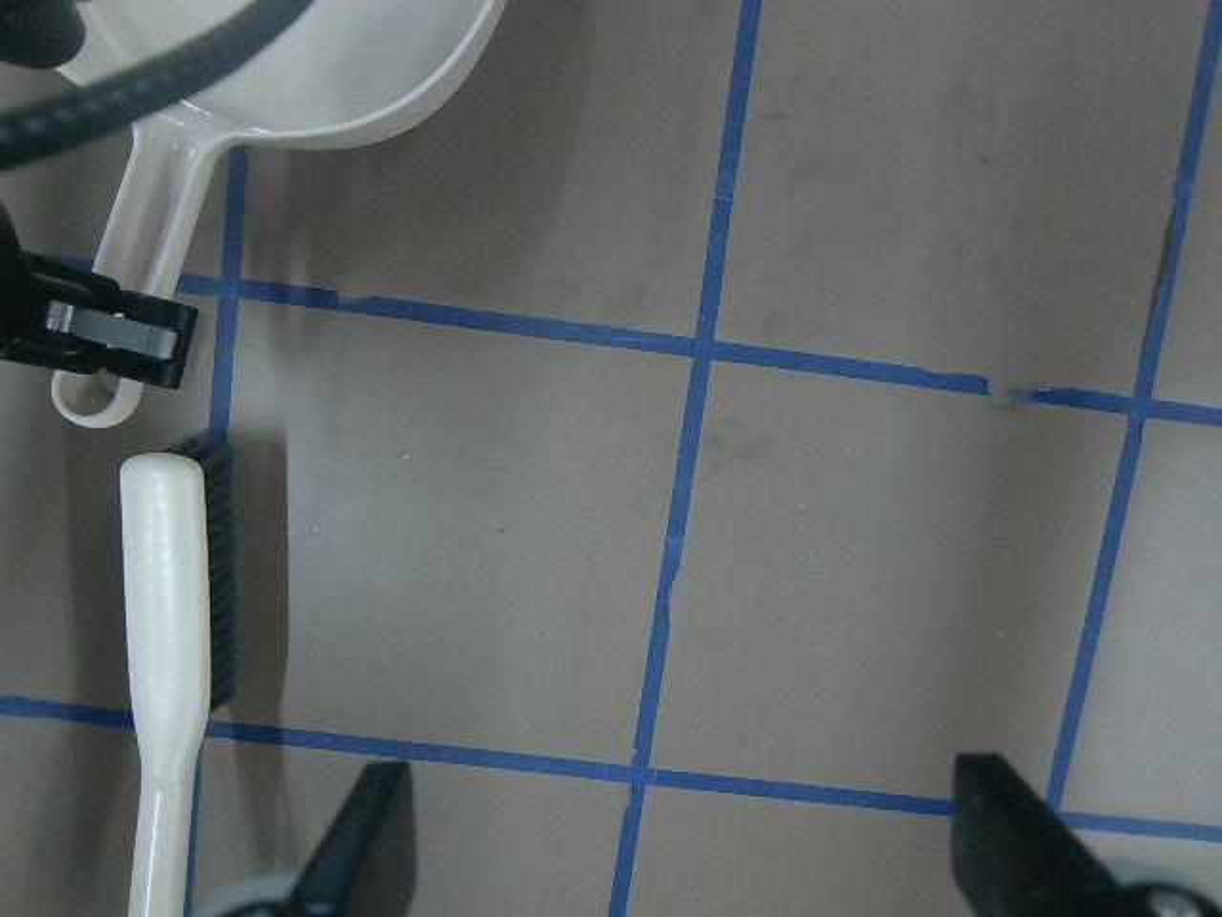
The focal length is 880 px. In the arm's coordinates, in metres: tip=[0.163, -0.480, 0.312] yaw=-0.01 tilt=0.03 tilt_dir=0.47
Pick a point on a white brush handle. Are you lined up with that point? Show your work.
White brush handle: at (163, 486)
Where the gripper would land: (625, 520)
Gap right in the image ≈ -0.213 m
Gap up in the image ≈ 0.031 m
Image right, in the arm's axes = (cos(yaw), sin(yaw)) = (cos(-0.01), sin(-0.01)) = (1.000, -0.010)
Image up, in the arm's axes = (-sin(yaw), cos(yaw)) = (0.010, 1.000)
Move = gap right × image right + gap up × image up = -0.213 × (1.000, -0.010) + 0.031 × (0.010, 1.000) = (-0.213, 0.033) m
Goal = tip + move = (0.163, -0.480) + (-0.213, 0.033) = (-0.050, -0.447) m
Distance to move = √((-0.213)² + 0.033²) = 0.216 m
Lined up (within 0.02 m)? 0.216 ≥ 0.02, so no
